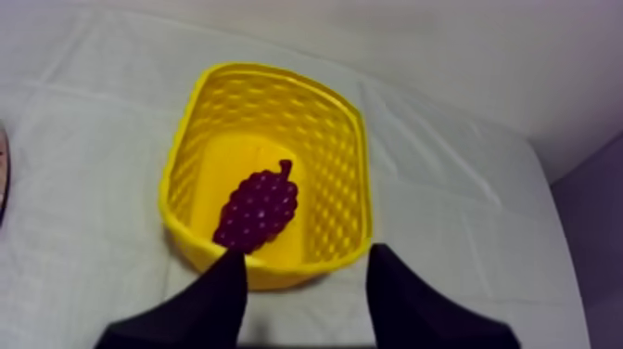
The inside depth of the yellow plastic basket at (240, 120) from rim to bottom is 11 cm.
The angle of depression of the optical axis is 51 deg.
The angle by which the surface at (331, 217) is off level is 75 deg.
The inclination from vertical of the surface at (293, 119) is 8 deg.
